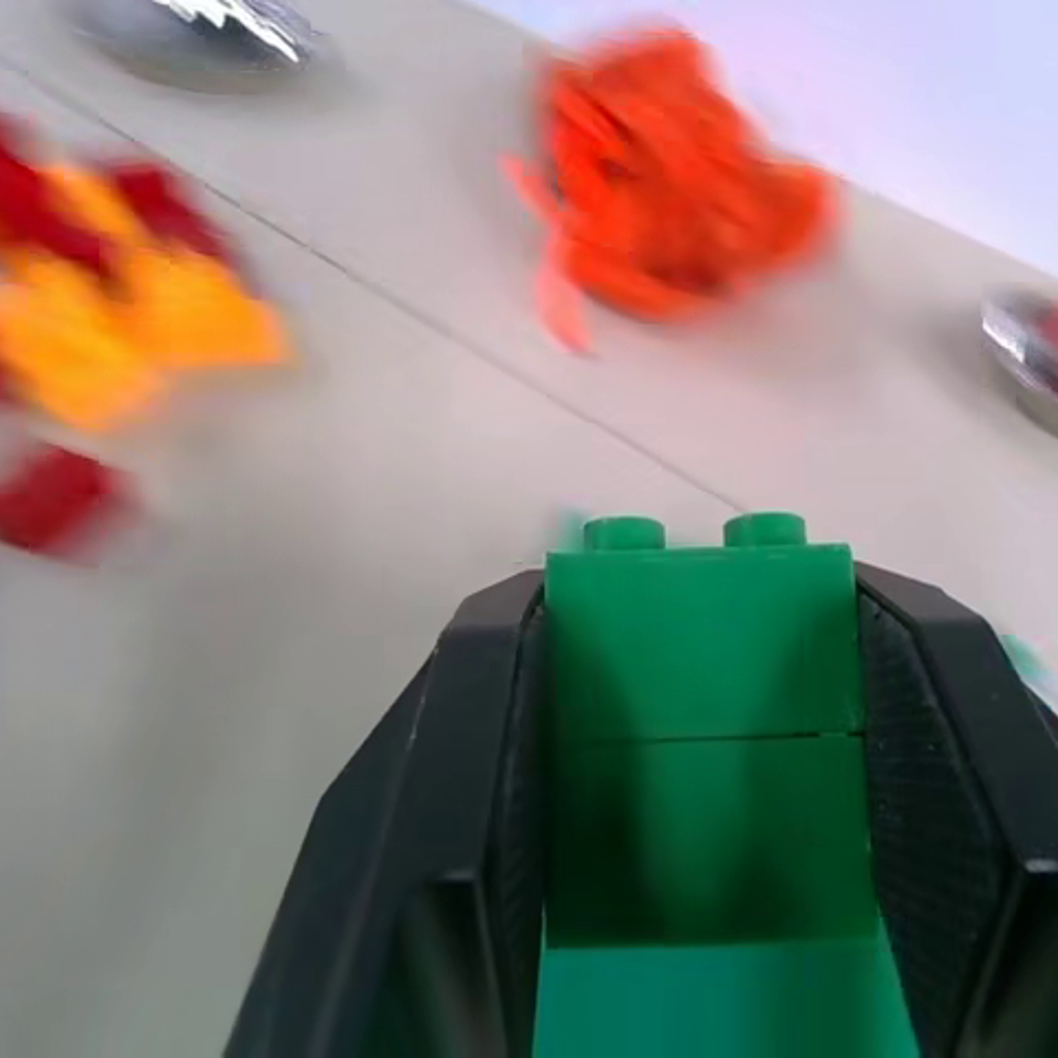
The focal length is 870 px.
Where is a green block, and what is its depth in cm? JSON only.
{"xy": [715, 838], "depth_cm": 8.4}
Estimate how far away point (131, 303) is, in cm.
31.7
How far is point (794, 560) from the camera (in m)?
0.088
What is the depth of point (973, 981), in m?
0.063
